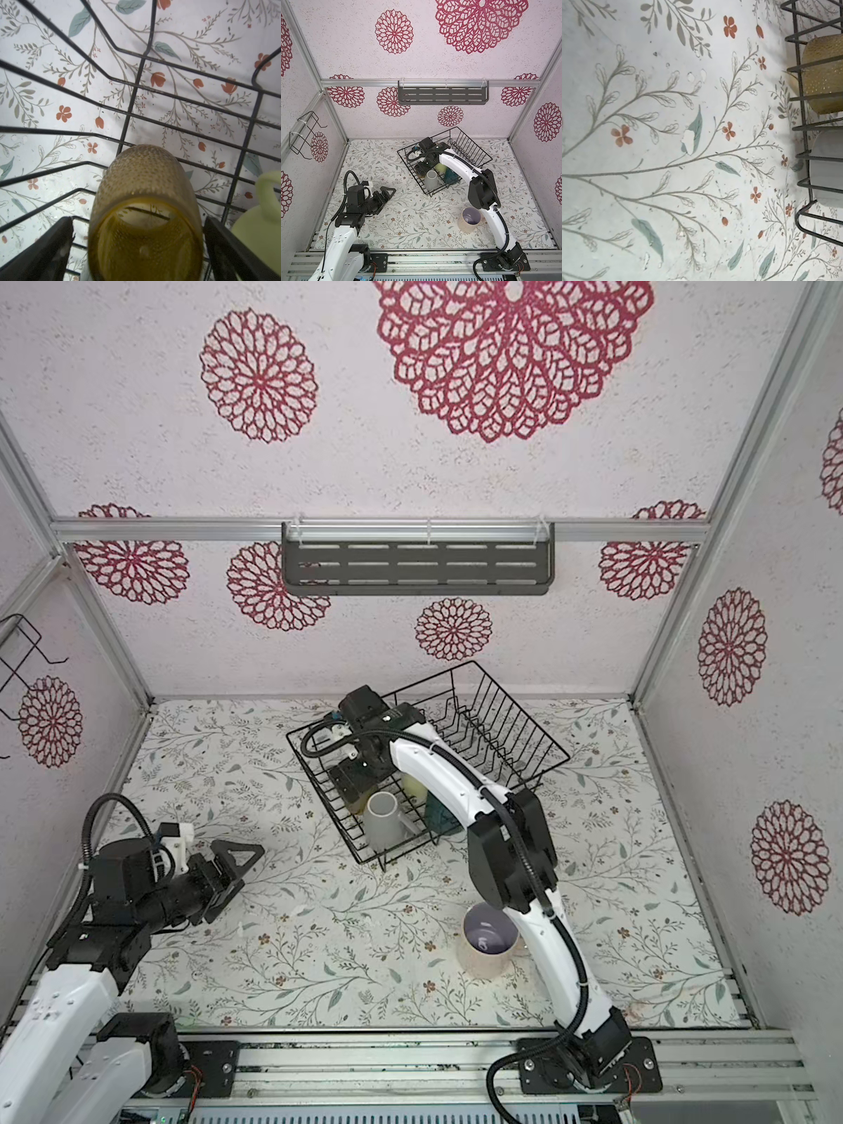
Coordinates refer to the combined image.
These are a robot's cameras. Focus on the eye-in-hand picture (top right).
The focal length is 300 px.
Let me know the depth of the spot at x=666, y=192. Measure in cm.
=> 21.5 centimetres.
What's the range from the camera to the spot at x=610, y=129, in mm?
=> 194 millimetres.
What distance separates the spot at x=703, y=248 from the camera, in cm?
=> 23.2 centimetres.
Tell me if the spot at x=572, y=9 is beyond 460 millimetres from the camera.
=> No.
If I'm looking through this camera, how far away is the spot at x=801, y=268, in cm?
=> 31.8 centimetres.
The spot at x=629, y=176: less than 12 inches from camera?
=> Yes.
